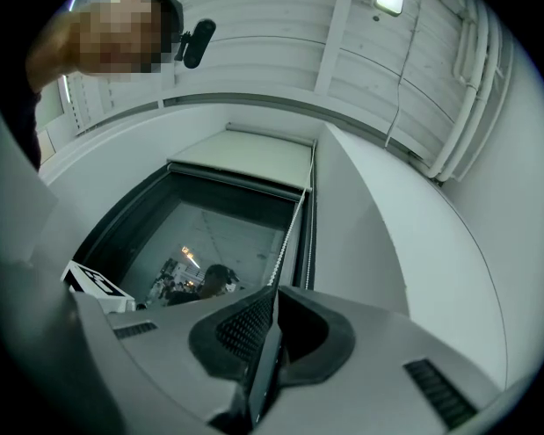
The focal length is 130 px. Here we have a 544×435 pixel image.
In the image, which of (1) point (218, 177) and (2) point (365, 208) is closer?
(2) point (365, 208)

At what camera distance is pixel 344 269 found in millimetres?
196

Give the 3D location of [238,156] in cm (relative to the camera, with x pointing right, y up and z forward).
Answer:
(-16.9, 30.7, 62.6)

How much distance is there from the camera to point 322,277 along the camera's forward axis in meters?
0.27

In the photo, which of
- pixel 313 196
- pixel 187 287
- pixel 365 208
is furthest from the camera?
pixel 313 196

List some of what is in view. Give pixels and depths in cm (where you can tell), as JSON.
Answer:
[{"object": "pale roller blind", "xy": [245, 159], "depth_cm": 61.6}, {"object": "chain", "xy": [286, 238]}]

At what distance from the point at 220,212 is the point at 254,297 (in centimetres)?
41.5

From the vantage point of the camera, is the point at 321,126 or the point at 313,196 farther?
the point at 321,126

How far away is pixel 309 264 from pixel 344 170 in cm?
26.2

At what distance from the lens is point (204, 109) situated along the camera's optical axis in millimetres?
645

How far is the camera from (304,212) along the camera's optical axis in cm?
47.4

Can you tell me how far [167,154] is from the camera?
1.782ft

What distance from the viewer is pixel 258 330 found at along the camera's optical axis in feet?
0.26

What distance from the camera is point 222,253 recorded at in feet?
1.17

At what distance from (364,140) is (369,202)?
112.3 cm

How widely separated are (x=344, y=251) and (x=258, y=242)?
0.25m

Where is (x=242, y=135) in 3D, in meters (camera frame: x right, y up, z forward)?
(-0.211, 0.591, 0.860)

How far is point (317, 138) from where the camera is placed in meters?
0.87
